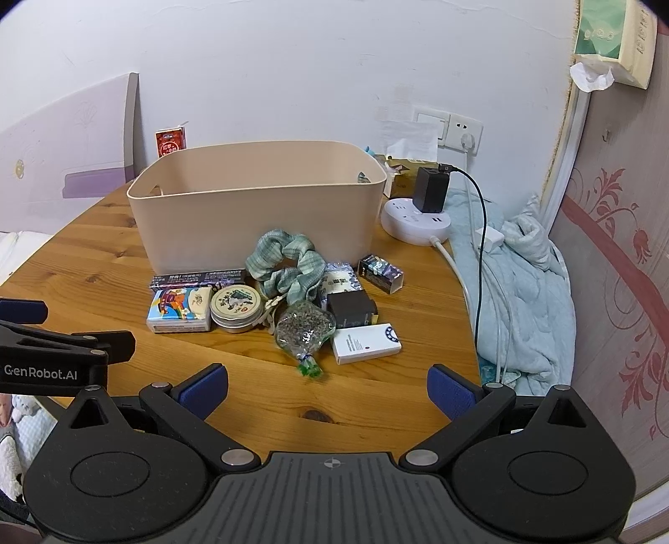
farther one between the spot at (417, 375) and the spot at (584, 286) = spot at (584, 286)
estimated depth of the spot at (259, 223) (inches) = 12
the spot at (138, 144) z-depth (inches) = 30
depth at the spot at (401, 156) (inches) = 23
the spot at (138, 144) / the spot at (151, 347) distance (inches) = 33
